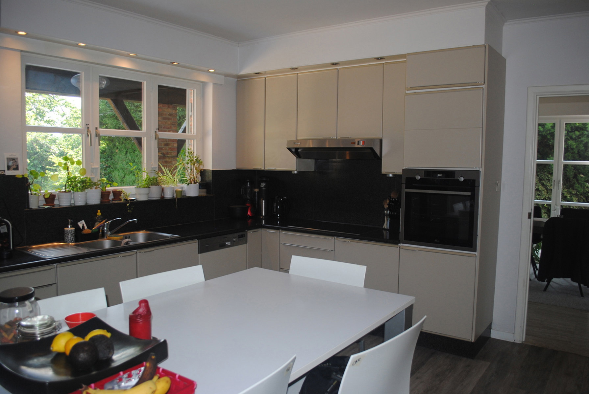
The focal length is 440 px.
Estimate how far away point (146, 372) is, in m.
1.318
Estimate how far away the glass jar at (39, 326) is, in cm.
163.4
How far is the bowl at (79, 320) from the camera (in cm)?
182.7
